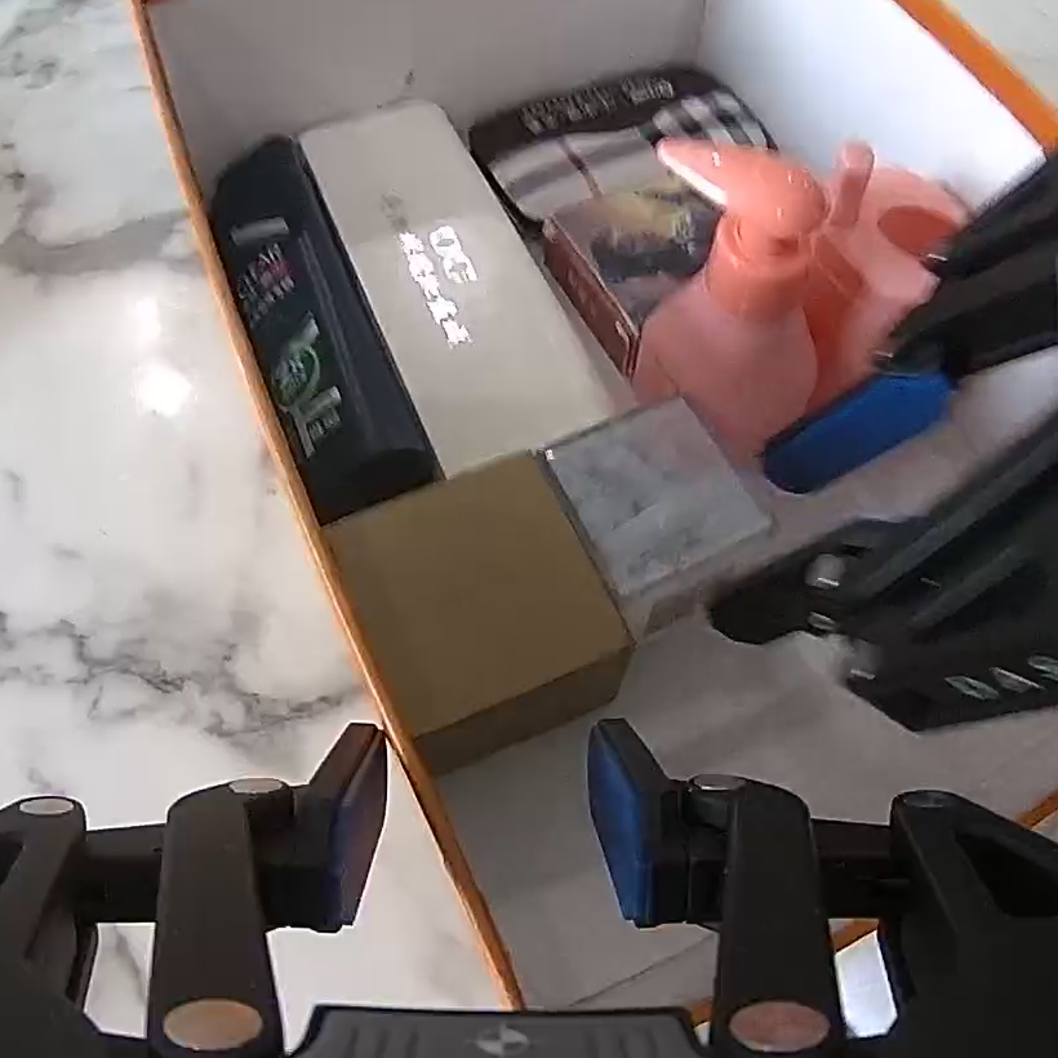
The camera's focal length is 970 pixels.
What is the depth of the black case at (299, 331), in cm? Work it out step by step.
Physical size ≈ 3.7 cm
Endpoints: (253, 350), (368, 304)
Size in pixels = √((368 − 253)² + (350 − 304)²) = 124 px
Distance from the camera = focal length × physical size / size in pixels = 970 × 3.7 / 124 = 28.9 cm
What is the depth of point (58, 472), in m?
0.30
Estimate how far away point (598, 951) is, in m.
0.23
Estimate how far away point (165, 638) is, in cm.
27.0
